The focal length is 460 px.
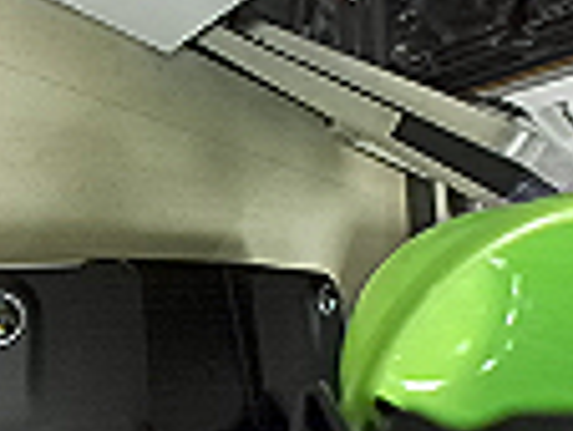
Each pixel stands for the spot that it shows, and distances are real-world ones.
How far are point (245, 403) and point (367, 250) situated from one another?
2.962ft

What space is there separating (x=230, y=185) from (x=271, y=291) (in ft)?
1.389

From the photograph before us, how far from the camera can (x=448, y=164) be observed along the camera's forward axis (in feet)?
1.688

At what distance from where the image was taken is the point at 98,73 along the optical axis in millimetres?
898

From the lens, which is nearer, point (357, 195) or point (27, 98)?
point (27, 98)

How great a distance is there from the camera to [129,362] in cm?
54.3

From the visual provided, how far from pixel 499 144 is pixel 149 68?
76.8 centimetres

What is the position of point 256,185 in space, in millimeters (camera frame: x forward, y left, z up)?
(1178, 79, 79)

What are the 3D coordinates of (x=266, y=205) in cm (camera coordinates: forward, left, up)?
(119.6, 5.4, 2.7)

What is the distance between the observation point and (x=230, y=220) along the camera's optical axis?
1097mm

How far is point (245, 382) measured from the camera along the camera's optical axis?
27.32 inches

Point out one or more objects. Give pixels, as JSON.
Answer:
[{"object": "yellow-green bowl", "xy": [519, 311]}]

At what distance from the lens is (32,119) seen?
0.801 meters

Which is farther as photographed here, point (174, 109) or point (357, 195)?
point (357, 195)

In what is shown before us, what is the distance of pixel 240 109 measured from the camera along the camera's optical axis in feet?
3.846

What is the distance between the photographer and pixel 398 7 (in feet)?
4.001

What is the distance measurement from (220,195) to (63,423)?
668 mm

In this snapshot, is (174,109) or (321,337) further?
(174,109)
